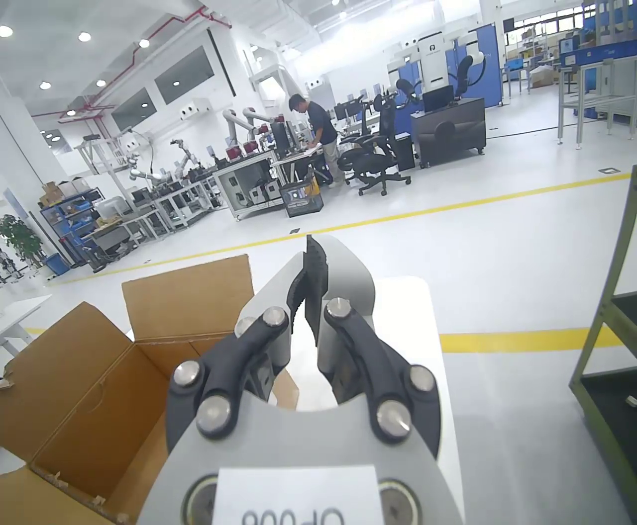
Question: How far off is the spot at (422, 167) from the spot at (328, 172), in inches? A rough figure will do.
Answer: About 58 in, straight-line.

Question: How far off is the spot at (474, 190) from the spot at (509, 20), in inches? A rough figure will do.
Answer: About 202 in, straight-line.

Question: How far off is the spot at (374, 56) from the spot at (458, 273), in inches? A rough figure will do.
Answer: About 244 in, straight-line.

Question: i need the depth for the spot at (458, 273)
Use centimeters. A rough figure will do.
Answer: 141 cm or so.

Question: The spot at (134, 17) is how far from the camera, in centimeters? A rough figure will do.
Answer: Depth: 355 cm.

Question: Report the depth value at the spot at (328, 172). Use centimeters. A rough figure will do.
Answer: It's roughly 397 cm from the lens.

